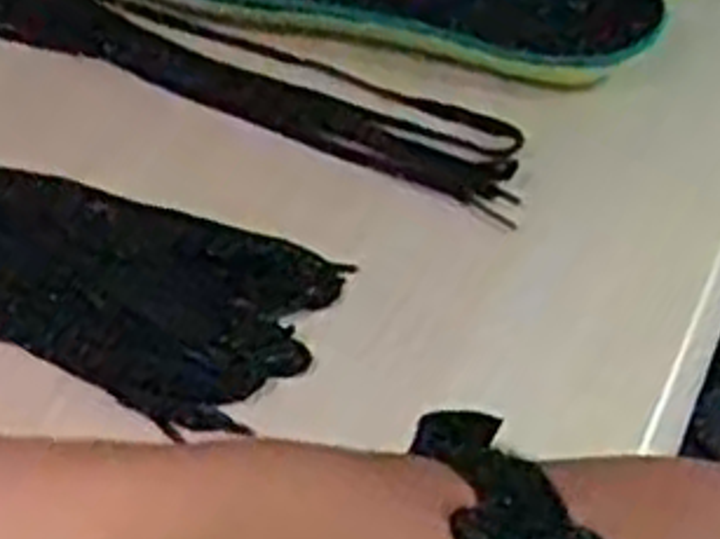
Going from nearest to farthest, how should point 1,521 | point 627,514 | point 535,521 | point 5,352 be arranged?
1. point 1,521
2. point 535,521
3. point 627,514
4. point 5,352

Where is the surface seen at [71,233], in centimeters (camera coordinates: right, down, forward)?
(-9.2, -1.2, 43.9)

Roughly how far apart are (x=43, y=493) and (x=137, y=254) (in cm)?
19.3

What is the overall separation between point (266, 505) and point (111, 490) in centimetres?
3.3

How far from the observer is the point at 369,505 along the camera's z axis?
0.286 meters

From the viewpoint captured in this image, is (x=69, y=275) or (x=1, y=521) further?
(x=69, y=275)

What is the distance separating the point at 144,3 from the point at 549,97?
0.158m

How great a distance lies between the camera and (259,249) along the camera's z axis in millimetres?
447

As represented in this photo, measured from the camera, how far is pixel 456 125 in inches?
19.92

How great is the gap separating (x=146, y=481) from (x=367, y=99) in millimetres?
276

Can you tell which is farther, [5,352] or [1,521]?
[5,352]

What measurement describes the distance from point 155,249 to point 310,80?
11.3 centimetres

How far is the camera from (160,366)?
1.365 feet

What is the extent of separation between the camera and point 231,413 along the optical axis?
411mm

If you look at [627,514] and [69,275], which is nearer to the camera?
[627,514]

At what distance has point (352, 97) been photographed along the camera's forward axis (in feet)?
1.692

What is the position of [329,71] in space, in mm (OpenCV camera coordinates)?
(-12, -74, 521)

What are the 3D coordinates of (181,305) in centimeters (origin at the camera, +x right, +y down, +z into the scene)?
(-5.5, 1.1, 42.7)

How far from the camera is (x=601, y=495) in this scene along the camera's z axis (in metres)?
0.339

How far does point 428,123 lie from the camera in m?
0.507

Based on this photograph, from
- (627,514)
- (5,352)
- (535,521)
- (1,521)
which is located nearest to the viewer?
(1,521)

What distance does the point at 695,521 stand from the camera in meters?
0.341

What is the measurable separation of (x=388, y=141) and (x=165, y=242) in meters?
0.098
